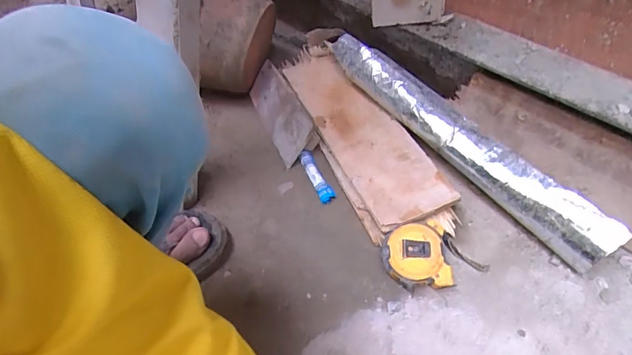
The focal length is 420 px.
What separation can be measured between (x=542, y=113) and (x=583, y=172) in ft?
0.30

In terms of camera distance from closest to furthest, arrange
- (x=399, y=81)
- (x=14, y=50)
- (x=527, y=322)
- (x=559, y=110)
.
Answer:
(x=14, y=50), (x=527, y=322), (x=559, y=110), (x=399, y=81)

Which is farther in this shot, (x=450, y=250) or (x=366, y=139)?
(x=366, y=139)

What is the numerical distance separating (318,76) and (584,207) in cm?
45.5

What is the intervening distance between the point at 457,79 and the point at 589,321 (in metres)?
0.38

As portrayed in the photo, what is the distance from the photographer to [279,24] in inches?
34.86

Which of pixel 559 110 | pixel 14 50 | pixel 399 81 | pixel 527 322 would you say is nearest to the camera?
pixel 14 50

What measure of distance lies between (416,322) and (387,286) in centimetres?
5.5

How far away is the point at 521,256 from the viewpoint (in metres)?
0.55

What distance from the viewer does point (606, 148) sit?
52.7cm

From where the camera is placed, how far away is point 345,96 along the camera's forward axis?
709 mm

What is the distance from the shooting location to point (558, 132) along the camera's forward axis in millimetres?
560

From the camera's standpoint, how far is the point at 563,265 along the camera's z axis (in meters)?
0.54

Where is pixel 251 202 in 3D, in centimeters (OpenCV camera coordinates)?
(-9.6, 3.7, 62.5)

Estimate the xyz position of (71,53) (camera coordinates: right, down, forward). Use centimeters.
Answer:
(-10.5, -5.3, 18.1)

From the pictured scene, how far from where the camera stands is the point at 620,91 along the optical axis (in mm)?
512

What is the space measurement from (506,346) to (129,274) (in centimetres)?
44.5

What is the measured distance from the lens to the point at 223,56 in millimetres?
651

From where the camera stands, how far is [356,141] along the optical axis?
2.140ft

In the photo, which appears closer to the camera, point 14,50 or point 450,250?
point 14,50

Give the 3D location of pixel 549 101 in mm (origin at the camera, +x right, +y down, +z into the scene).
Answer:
(307, -100, 555)

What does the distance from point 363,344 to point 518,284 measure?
0.692 feet

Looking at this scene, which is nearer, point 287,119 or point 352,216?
point 352,216
